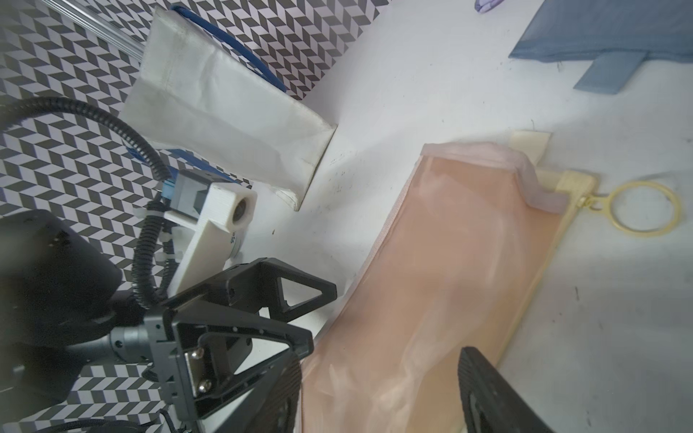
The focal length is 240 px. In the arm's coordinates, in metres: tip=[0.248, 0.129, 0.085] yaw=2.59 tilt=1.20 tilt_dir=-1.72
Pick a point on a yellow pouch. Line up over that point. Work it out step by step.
Yellow pouch: at (578, 180)
Where the gripper would land: (456, 374)
Error right in the picture ≈ 0.086 m
Error up in the picture ≈ 0.079 m
Picture right, in the arm's axes = (cos(yaw), sin(yaw)) = (cos(2.59), sin(2.59)) = (-0.852, 0.524)
Picture up, in the arm's axes = (-sin(yaw), cos(yaw)) = (-0.524, -0.852)
Move = error right * picture right + error up * picture up = 0.086 * (-0.852, 0.524) + 0.079 * (-0.524, -0.852) = (-0.115, -0.022) m
Goal = tip + move = (0.248, 0.129) + (-0.115, -0.022) = (0.133, 0.107) m
Distance to move = sqrt((-0.115)^2 + (-0.022)^2) = 0.117 m
Lined up already (within 0.02 m)? 0.117 >= 0.02, so no
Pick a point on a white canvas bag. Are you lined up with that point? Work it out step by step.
White canvas bag: at (225, 123)
Where the gripper would land: (456, 374)
Error right in the picture ≈ -0.216 m
Error up in the picture ≈ 0.284 m
Picture right, in the arm's axes = (cos(yaw), sin(yaw)) = (cos(2.59), sin(2.59)) = (-0.852, 0.524)
Picture up, in the arm's axes = (-sin(yaw), cos(yaw)) = (-0.524, -0.852)
Move = error right * picture right + error up * picture up = -0.216 * (-0.852, 0.524) + 0.284 * (-0.524, -0.852) = (0.035, -0.355) m
Goal = tip + move = (0.248, 0.129) + (0.035, -0.355) = (0.283, -0.226) m
Distance to move = sqrt(0.035^2 + (-0.355)^2) = 0.357 m
Lined up (within 0.02 m)? 0.357 >= 0.02, so no
